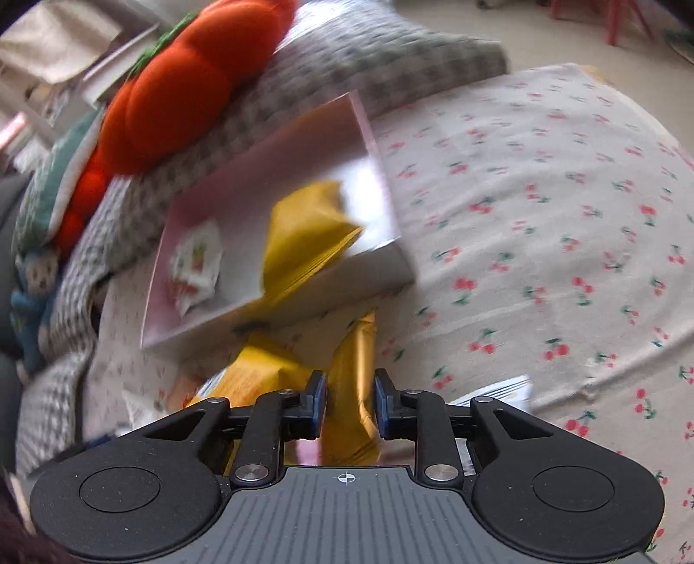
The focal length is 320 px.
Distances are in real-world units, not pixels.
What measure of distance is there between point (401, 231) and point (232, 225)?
18.5cm

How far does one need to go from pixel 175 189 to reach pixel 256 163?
124 millimetres

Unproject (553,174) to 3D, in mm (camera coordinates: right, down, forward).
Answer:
(143, -87, 180)

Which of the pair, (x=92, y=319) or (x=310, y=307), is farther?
(x=92, y=319)

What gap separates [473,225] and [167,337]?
239 millimetres

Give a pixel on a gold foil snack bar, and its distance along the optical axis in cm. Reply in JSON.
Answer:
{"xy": [354, 386], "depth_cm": 11.5}

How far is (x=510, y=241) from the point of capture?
7.01 inches

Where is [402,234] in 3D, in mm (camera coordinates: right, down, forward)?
(37, -45, 216)

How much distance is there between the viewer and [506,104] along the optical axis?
22.3 cm

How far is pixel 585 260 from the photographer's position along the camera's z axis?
0.151 metres

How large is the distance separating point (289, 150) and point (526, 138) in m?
0.219

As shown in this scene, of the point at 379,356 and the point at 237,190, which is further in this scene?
the point at 237,190

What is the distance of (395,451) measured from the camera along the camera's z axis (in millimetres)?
159

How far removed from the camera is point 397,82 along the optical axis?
0.264m

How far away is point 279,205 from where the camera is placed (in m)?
0.212

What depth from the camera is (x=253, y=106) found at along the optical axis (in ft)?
0.987

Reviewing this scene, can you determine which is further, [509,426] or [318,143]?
[318,143]

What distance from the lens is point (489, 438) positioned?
0.224 feet
